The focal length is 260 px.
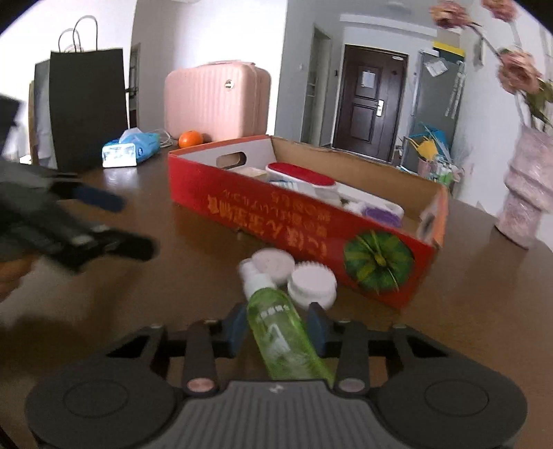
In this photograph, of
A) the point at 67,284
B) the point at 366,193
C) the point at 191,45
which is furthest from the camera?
the point at 191,45

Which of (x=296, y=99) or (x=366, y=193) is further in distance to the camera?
(x=296, y=99)

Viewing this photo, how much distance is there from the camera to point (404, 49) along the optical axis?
3.003 meters

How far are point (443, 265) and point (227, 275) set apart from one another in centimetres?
25.1

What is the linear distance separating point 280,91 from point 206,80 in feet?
7.848

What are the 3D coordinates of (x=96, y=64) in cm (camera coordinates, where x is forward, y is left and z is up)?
(38.9, 45.4, 46.1)

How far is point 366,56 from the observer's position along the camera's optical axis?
3413 millimetres

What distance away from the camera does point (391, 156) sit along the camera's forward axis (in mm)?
4128

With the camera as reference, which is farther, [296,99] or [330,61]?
[330,61]

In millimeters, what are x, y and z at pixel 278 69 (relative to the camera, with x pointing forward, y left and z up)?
(2314, 8, 1968)

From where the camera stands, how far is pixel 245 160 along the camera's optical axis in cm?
41.5

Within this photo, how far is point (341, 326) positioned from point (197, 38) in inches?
150.84

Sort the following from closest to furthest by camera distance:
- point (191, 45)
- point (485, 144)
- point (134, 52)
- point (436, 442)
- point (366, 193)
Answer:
point (436, 442)
point (366, 193)
point (485, 144)
point (191, 45)
point (134, 52)

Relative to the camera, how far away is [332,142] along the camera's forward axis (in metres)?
4.574

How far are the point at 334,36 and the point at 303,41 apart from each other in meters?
1.289

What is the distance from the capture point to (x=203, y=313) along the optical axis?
185mm

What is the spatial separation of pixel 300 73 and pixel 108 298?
347.2 cm

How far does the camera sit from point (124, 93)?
0.514 meters

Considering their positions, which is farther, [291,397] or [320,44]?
[320,44]

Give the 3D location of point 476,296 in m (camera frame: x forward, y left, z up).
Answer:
(0.222, -0.221, -0.053)

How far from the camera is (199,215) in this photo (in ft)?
1.025

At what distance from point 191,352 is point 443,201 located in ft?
0.958

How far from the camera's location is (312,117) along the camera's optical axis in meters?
3.676
